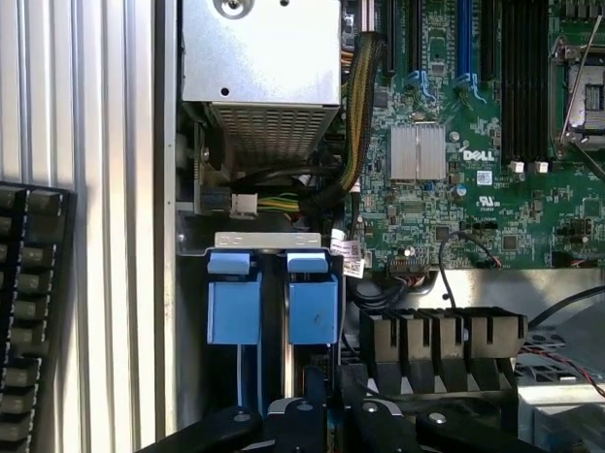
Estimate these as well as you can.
Which is the far one, point (218, 273) or point (62, 373)?
(A) point (62, 373)
(B) point (218, 273)
=> (A) point (62, 373)
Which is the far one, point (131, 395) or point (165, 45)?
(A) point (165, 45)
(B) point (131, 395)
=> (B) point (131, 395)
Which is the far one, point (423, 327) or point (265, 104)?
(A) point (265, 104)
(B) point (423, 327)
=> (B) point (423, 327)
